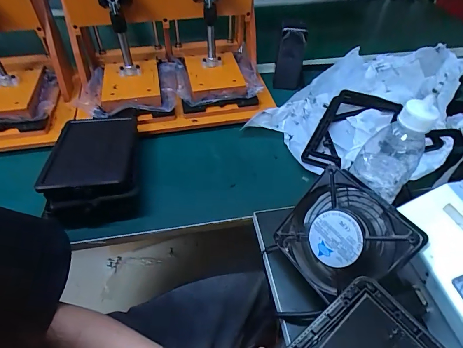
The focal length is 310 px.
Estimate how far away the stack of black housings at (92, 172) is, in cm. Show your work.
Edges: (35, 183), (136, 182)
Real size: about 15.9 cm
Size in the image = sqrt((136 - 35)^2 + (183 - 182)^2) = 101 px
Depth = focal length * real size / size in the image = 310 * 15.9 / 101 = 48.8 cm
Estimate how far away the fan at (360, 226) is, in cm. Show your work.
Edges: (309, 188), (403, 266)
Real size: about 13.8 cm
Size in the image = sqrt((403 - 309)^2 + (266 - 188)^2) = 122 px
Depth = focal length * real size / size in the image = 310 * 13.8 / 122 = 35.1 cm
